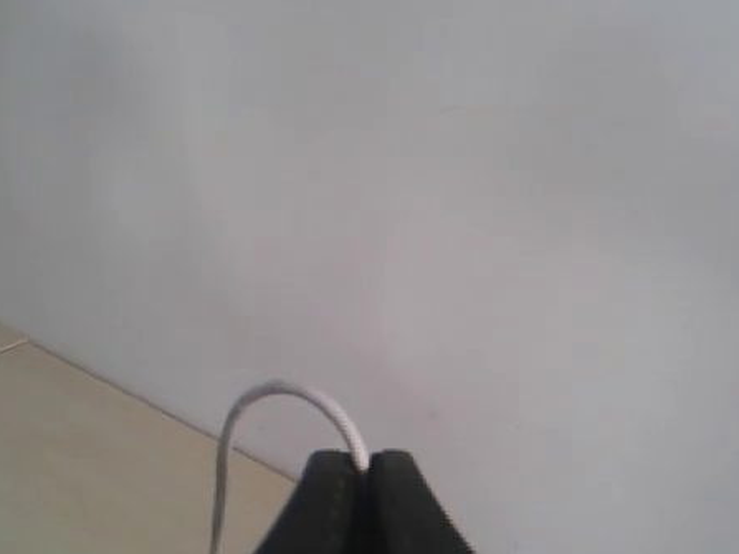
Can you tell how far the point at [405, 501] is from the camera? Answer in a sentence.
The camera sees the point at [405, 501] at a depth of 9.9 cm.
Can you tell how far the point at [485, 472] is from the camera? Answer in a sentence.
The camera sees the point at [485, 472] at a depth of 62.1 cm.
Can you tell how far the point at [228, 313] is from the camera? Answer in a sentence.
The camera sees the point at [228, 313] at a depth of 73.9 cm.
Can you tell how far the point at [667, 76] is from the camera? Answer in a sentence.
The camera sees the point at [667, 76] at a depth of 44.7 cm.
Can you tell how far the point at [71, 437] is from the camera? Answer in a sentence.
The camera sees the point at [71, 437] at a depth of 81.9 cm.
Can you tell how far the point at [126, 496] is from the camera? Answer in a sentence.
The camera sees the point at [126, 496] at a depth of 74.1 cm.
